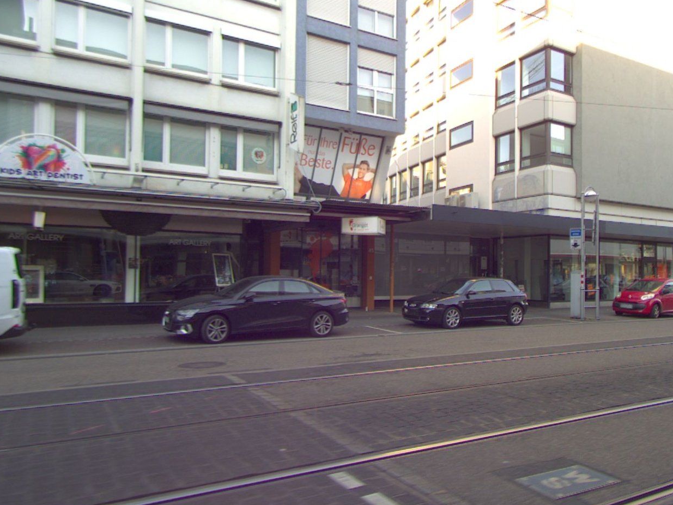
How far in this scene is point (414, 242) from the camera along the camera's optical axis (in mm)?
23032

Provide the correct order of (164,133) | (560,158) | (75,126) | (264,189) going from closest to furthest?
(75,126) < (164,133) < (264,189) < (560,158)

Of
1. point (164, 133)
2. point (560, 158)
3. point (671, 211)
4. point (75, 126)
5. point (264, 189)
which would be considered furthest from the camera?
point (671, 211)

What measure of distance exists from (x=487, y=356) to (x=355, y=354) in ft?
7.67

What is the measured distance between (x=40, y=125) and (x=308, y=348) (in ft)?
31.7

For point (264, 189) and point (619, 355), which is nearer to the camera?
point (619, 355)

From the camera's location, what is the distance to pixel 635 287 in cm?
2024

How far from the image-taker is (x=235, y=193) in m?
16.9

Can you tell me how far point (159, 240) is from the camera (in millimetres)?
26658

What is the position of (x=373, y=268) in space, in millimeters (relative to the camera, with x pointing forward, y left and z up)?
(22136, -1548, -651)

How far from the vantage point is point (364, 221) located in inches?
668

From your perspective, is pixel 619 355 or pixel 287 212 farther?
pixel 287 212

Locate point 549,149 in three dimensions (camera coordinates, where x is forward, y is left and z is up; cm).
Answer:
(2387, -957, 446)

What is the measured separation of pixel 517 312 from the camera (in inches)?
647

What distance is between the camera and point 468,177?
27.9 metres

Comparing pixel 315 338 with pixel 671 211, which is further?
pixel 671 211

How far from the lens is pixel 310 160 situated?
19.2 meters

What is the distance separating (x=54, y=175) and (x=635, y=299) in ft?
64.4

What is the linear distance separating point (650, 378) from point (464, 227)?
15.9 metres

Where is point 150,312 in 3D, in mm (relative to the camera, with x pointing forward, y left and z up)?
(15173, 5178, -1609)

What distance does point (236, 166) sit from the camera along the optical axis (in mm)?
16992

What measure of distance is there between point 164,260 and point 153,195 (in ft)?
64.3

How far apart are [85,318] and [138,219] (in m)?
2.84
